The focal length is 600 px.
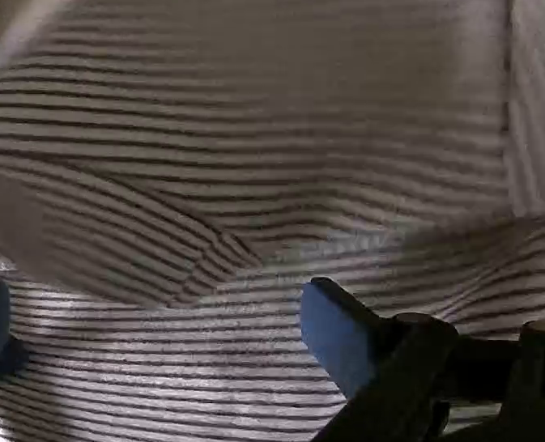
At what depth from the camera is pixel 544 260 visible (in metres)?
0.14

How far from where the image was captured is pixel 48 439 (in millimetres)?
209

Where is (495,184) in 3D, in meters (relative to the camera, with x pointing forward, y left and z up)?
(0.142, -0.055, 0.007)

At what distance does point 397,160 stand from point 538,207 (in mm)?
38

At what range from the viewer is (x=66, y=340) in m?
0.22

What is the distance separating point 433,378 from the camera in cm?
8.3

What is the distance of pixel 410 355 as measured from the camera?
88 millimetres

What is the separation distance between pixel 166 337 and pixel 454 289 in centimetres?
9.4

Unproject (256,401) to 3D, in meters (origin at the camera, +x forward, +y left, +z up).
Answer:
(0.173, 0.003, -0.053)

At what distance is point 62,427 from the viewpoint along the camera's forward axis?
208mm

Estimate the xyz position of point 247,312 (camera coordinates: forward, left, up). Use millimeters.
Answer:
(181, 7, -27)

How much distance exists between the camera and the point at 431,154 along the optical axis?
145 millimetres

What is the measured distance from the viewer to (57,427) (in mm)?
208

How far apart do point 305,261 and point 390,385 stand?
0.09m

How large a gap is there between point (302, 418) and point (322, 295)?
58mm

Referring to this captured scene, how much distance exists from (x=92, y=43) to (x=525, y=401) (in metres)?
0.12

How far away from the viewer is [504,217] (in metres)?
0.15
